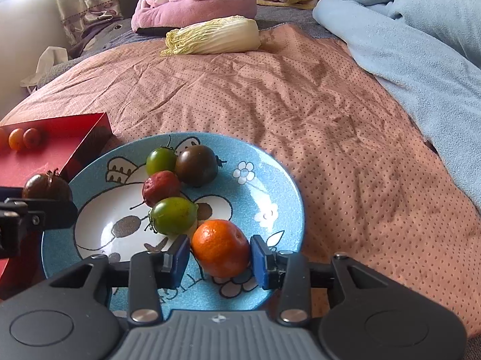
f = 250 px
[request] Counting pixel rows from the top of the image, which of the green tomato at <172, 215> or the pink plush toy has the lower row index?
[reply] the pink plush toy
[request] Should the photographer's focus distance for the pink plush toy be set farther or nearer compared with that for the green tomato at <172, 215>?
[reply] farther
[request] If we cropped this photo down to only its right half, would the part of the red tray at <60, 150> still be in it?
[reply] no
